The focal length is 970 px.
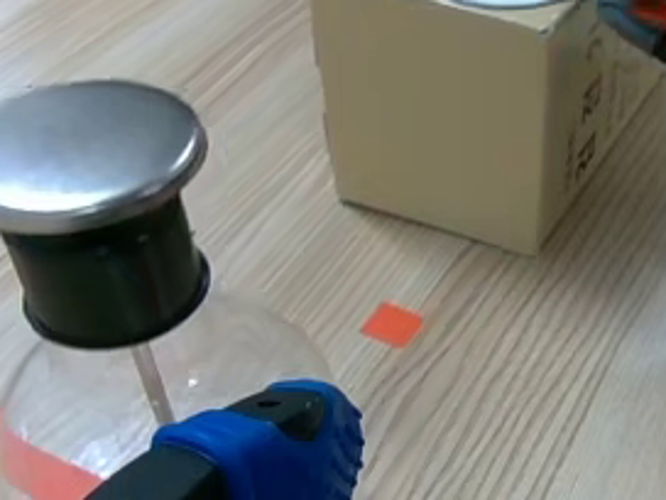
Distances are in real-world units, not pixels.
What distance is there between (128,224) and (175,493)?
10.5 centimetres

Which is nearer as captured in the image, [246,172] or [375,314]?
[375,314]

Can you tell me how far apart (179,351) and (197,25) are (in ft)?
1.20

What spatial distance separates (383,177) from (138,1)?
0.793ft

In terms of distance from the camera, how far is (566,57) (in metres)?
0.34

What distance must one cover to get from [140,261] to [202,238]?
213mm

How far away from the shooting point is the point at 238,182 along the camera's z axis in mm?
442

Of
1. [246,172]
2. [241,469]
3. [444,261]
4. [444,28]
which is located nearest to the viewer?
[241,469]

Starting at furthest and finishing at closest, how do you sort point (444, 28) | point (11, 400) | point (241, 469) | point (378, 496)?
point (444, 28) > point (378, 496) > point (11, 400) > point (241, 469)

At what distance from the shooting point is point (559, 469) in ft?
1.00

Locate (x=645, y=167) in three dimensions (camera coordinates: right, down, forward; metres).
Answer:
(0.138, -0.037, 0.420)

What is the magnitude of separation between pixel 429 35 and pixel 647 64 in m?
0.14

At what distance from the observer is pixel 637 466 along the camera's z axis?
30.1 centimetres

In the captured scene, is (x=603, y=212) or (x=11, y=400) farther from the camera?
(x=603, y=212)

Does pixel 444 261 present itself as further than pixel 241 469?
Yes

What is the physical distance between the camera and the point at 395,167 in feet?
1.30

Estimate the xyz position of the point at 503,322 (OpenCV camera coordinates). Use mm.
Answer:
(64, 27, 359)

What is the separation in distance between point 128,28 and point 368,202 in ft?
0.69

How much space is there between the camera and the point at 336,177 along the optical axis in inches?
16.50

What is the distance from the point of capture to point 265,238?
1.351 ft

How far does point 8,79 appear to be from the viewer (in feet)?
1.73

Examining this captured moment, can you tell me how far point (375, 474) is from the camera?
313 millimetres

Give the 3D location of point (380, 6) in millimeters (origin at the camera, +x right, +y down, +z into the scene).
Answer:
(18, -86, 359)
